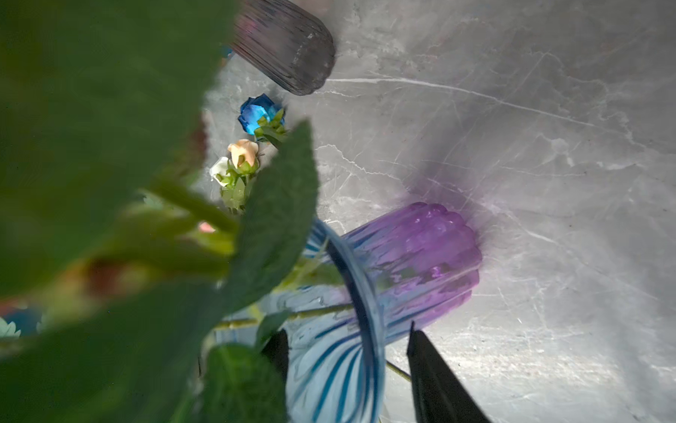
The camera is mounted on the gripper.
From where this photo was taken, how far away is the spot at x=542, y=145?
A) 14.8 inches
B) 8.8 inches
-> B
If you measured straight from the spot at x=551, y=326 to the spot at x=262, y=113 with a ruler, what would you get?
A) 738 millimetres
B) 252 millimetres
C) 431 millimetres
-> C
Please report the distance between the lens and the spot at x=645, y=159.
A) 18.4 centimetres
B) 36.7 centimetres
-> A
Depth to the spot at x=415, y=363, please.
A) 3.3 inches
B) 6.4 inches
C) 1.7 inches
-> A
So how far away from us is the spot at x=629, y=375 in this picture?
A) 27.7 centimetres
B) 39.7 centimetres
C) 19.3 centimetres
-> C
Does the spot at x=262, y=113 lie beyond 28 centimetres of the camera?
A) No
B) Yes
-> B
